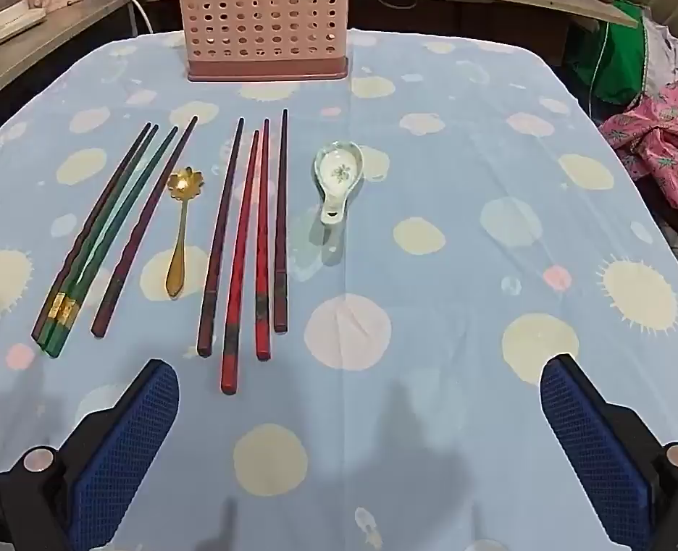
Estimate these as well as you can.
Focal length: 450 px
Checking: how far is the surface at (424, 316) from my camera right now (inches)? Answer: 10 inches
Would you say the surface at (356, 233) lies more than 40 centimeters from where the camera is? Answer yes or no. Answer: no
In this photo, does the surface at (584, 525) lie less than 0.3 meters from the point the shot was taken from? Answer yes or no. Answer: yes
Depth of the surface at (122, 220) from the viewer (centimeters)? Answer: 30 centimeters
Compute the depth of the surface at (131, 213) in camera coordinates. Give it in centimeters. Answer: 31 centimeters
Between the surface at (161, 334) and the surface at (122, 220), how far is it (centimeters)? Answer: 11 centimeters
